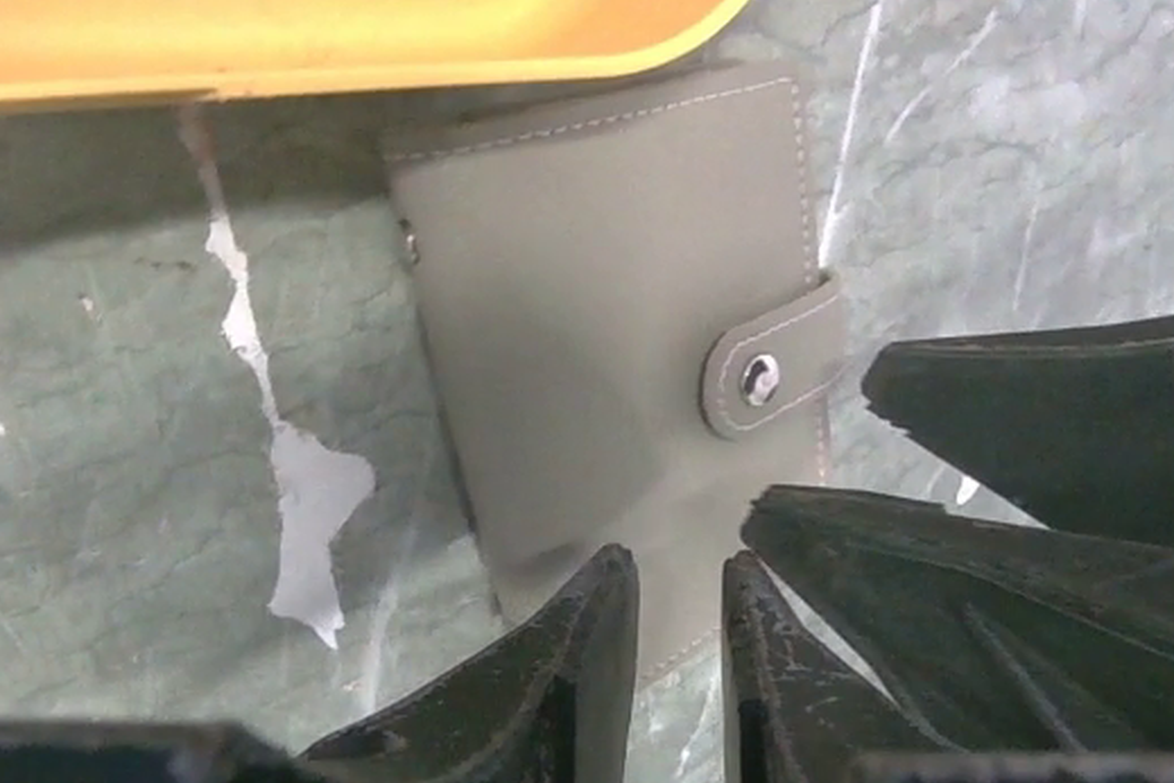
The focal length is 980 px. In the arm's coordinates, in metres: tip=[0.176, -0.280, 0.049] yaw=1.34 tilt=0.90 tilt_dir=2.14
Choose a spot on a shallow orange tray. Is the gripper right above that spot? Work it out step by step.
Shallow orange tray: pixel (30, 3)
Going straight down, the gripper lands at: (537, 498)
Error right in the image ≈ -0.066 m
Error up in the image ≈ 0.077 m
Image right, in the arm's axes = (cos(yaw), sin(yaw)) = (cos(1.34), sin(1.34)) = (0.229, 0.973)
Image up, in the arm's axes = (-sin(yaw), cos(yaw)) = (-0.973, 0.229)
Move = error right · image right + error up · image up = -0.066 · (0.229, 0.973) + 0.077 · (-0.973, 0.229) = (-0.090, -0.047) m
Target = tip + move = (0.176, -0.280) + (-0.090, -0.047) = (0.086, -0.327) m
Distance to move = √((-0.090)² + (-0.047)²) = 0.102 m
Lined up (within 0.02 m)? 0.102 ≥ 0.02, so no
